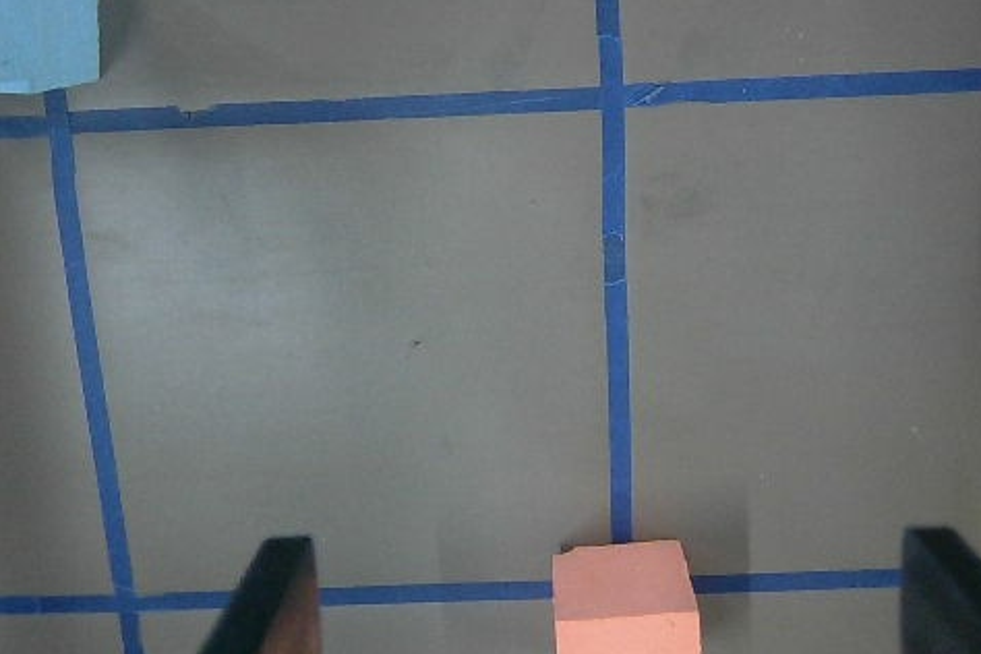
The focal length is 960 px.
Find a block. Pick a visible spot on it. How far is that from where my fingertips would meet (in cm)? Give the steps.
Where the fingertips would meet: pixel (602, 553), depth: about 16.0 cm
Block: pixel (626, 609), depth: about 41.4 cm
Ahead = object depth - fingertip depth = 41.4 - 16.0 = 25.4 cm
Right of the fingertips: about 2.9 cm
Down from the fingertips: about 11.5 cm
Total distance = sqrt(ahead^2 + right^2 + down^2) = sqrt(25.4^2 + 2.9^2 + 11.5^2) = 28.0 cm
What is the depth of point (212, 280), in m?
0.44
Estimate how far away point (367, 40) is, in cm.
41.9
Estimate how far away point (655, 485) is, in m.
0.46
